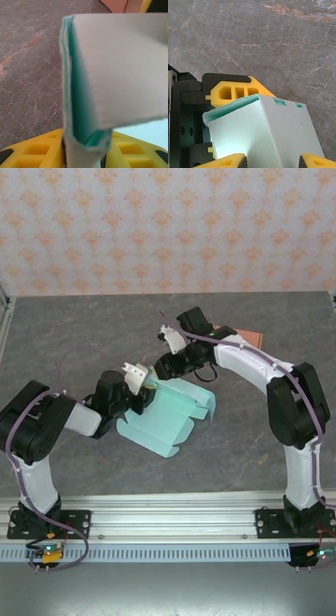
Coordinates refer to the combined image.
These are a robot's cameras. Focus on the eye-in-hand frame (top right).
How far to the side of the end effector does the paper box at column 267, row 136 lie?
left 0.4 cm
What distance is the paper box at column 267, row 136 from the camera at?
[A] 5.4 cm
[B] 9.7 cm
[B] 9.7 cm
